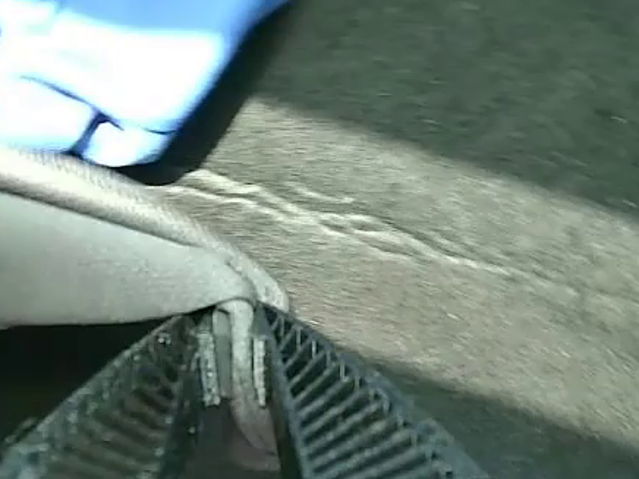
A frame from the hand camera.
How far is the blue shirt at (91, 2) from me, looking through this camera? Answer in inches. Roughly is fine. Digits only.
8
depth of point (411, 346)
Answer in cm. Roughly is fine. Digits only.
26
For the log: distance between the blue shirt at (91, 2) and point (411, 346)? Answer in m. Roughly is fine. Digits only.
0.17
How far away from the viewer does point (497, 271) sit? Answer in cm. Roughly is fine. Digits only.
25
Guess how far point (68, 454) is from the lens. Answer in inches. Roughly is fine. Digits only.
3
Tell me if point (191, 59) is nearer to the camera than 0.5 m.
yep
